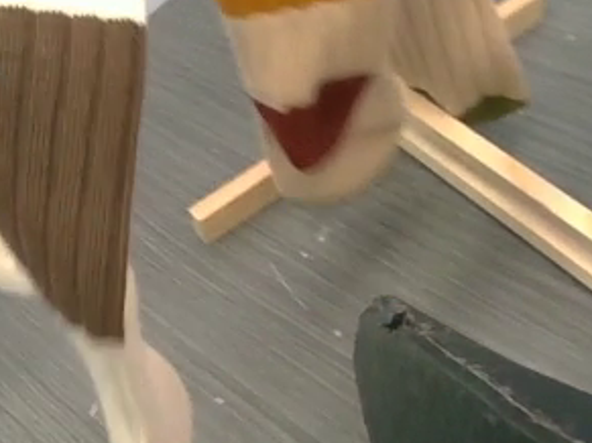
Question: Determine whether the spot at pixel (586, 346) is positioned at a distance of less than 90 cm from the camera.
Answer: yes

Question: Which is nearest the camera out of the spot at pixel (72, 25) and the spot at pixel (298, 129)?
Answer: the spot at pixel (72, 25)

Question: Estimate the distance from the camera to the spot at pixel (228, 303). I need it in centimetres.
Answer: about 50.5 cm

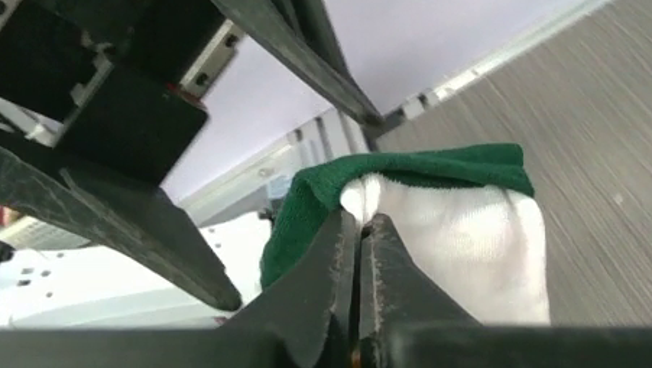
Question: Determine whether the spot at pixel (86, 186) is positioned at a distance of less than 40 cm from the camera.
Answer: yes

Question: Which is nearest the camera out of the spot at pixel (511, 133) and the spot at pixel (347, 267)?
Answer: the spot at pixel (347, 267)

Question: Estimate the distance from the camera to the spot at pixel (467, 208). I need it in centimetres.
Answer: about 15.7 cm

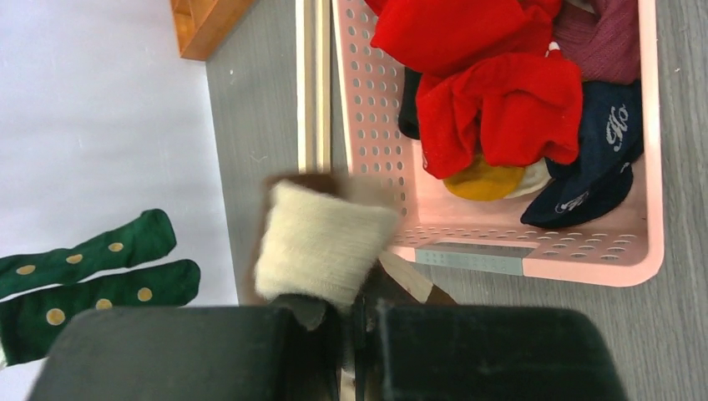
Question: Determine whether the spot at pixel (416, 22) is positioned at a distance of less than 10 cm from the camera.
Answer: no

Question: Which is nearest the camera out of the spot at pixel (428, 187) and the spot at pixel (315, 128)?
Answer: the spot at pixel (428, 187)

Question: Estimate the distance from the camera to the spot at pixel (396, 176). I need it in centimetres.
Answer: about 34.3 cm

